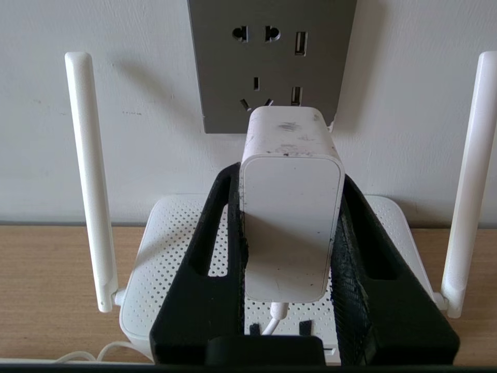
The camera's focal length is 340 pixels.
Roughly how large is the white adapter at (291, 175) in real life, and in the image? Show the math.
Actual size ≈ 7.1 cm
Edge pixels: (288, 301), (294, 106)
Size in the image = √((294 − 288)² + (301 − 106)²) = 195 px
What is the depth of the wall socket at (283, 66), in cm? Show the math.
Actual size ≈ 8.0 cm
Edge pixels: (196, 66), (344, 66)
Size in the image = 344 − 196 = 148 px
Distance = focal length × actual size ÷ size in the image = 340 × 8.0 ÷ 148 = 18.4 cm
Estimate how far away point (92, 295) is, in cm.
25.0
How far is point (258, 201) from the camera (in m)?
0.10
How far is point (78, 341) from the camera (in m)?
0.23
